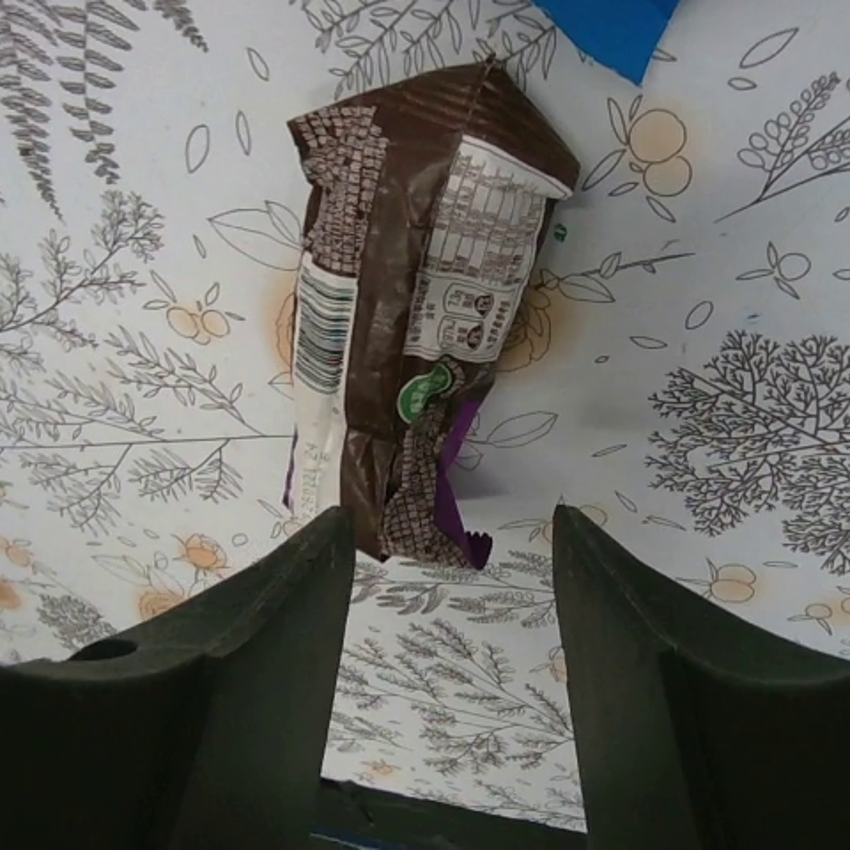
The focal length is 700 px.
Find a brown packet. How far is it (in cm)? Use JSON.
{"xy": [440, 172], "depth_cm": 12.3}
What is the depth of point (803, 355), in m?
0.144
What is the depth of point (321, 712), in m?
0.115
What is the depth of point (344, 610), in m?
0.137
